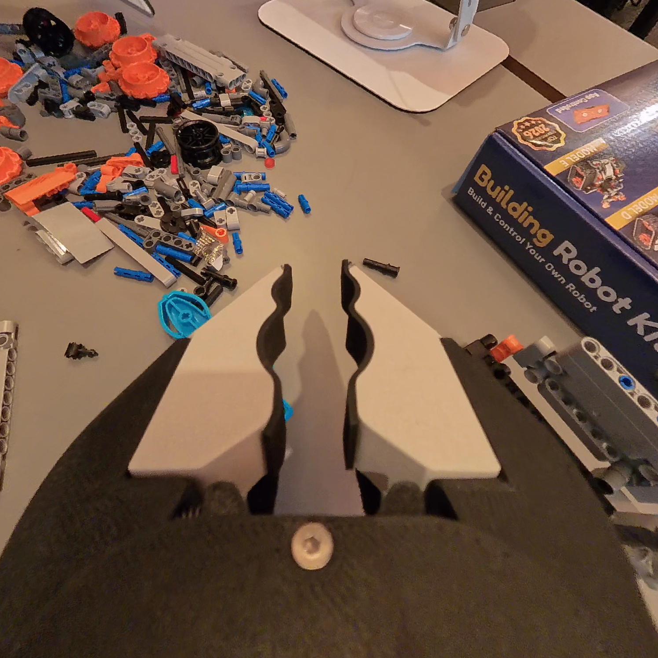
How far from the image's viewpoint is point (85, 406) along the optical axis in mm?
185

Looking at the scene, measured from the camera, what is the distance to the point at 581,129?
0.21 m

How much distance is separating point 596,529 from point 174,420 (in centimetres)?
7.5

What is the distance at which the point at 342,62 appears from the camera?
1.033 ft

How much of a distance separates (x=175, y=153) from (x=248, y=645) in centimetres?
29.3

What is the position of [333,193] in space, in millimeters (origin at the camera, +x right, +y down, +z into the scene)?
(3, -103, 256)

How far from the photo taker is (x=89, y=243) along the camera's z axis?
0.21 meters

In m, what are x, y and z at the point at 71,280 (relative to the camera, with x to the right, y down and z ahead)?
(-0.160, -0.032, 0.212)

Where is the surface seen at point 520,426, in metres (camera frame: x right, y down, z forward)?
(0.038, 0.019, 0.074)

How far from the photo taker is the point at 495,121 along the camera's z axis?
301mm

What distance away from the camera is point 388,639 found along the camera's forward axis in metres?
0.04

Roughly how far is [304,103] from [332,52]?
7.9cm

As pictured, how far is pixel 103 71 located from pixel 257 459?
370 mm

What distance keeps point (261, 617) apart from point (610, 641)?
0.136 feet

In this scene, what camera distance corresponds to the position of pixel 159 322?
20.7 cm

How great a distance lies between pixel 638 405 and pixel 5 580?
17.6 cm

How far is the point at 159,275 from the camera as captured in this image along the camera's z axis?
0.21m

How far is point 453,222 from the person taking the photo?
0.25 meters
